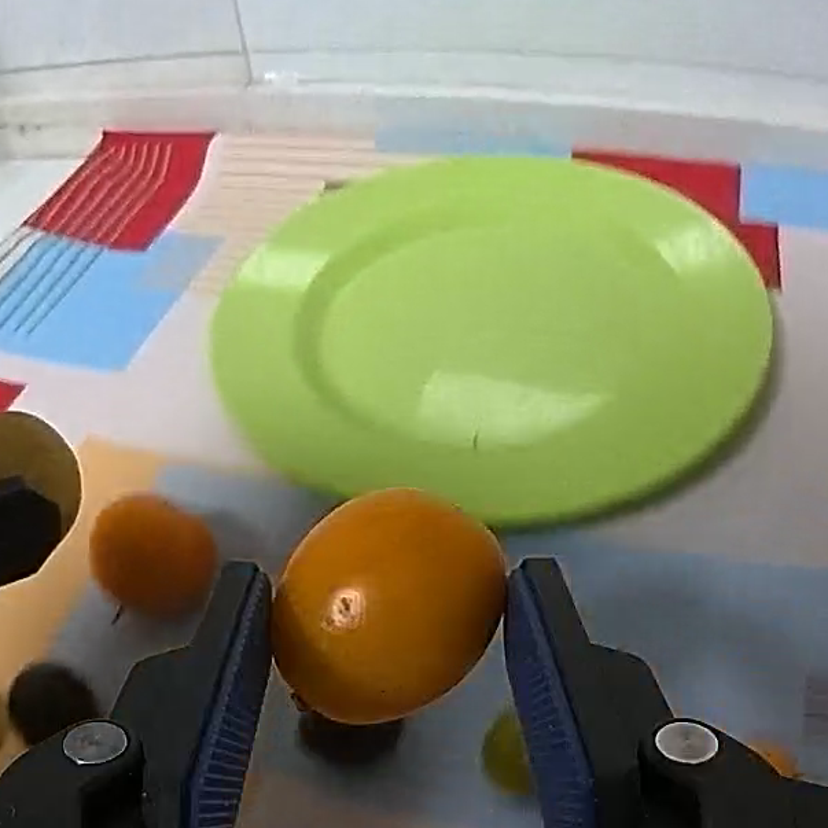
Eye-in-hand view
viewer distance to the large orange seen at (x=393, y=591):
11 cm
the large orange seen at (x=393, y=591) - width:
3 cm
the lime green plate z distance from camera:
33 cm
